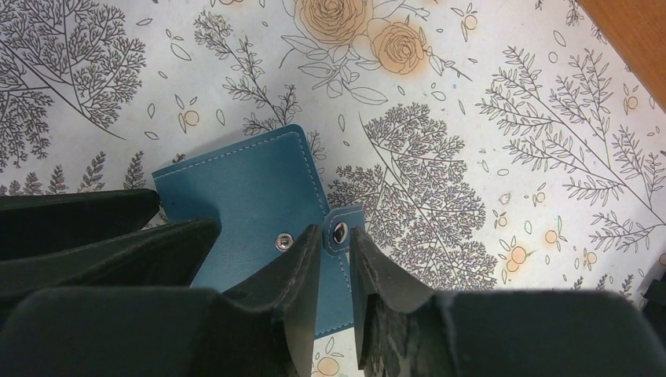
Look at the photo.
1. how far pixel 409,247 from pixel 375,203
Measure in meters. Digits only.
0.033
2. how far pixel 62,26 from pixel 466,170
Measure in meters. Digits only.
0.217
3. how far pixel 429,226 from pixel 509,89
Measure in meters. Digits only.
0.091
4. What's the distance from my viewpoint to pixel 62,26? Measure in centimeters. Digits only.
15.7
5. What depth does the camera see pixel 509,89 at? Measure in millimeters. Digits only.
194
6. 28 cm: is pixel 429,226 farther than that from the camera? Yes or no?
no
